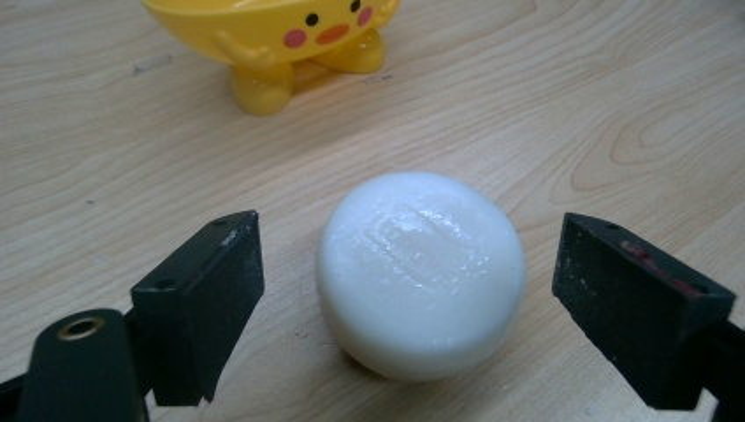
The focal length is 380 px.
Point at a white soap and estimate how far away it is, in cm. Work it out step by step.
Pixel: (420, 268)
Opposite edges: (317, 276), (524, 276)
Size in pixels = 524 - 317 = 207 px
Actual size ≈ 6.2 cm
Depth = focal length × actual size / size in pixels = 380 × 6.2 / 207 = 11.4 cm
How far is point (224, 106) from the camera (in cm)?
19.3
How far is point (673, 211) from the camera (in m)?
0.17
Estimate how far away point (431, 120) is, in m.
0.19
